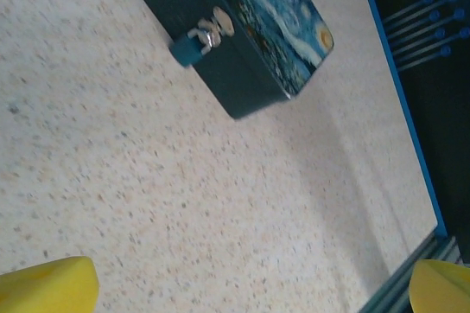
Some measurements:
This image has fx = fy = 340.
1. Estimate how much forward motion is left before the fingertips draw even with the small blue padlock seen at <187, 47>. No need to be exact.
In the pointing direction, the distance still to close between the jaws and the small blue padlock seen at <187, 47> is 23cm.
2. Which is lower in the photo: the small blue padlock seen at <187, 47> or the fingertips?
In the photo, the fingertips appear lower than the small blue padlock seen at <187, 47>.
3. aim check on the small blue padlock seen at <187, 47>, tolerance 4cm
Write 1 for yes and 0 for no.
0
